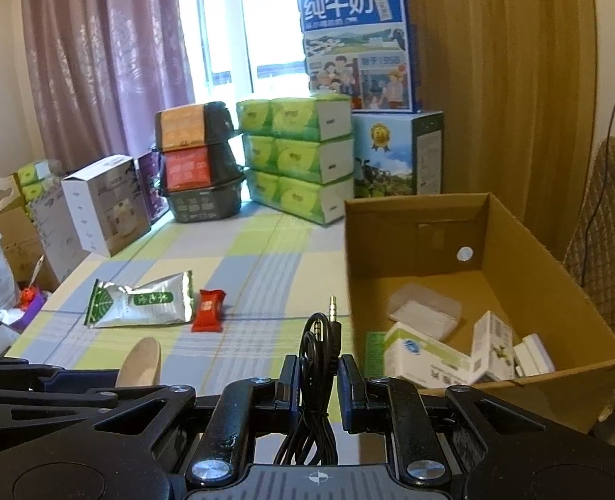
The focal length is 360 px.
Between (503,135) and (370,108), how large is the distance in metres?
0.351

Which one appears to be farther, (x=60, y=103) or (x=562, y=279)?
(x=60, y=103)

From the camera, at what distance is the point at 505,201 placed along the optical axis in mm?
845

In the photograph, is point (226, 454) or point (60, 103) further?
point (60, 103)

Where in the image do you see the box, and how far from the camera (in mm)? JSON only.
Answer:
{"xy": [540, 260], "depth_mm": 336}

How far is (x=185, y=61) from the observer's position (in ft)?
4.728

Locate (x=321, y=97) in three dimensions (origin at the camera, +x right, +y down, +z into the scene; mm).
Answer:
(23, -270, 613)

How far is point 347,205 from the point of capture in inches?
19.18

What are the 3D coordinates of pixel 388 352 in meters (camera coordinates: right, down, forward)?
(0.071, 0.089, 0.309)

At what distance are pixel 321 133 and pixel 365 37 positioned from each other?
22.3 centimetres

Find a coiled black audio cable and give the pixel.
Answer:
(319,344)

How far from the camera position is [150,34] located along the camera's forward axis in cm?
138.0

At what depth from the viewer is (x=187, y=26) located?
1.395 metres

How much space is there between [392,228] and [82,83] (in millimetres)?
1820

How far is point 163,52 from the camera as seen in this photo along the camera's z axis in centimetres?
142.6

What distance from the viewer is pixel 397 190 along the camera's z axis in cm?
70.1

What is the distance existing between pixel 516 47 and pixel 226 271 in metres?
0.800

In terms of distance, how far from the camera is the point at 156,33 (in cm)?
137.4

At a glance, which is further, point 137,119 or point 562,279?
point 137,119
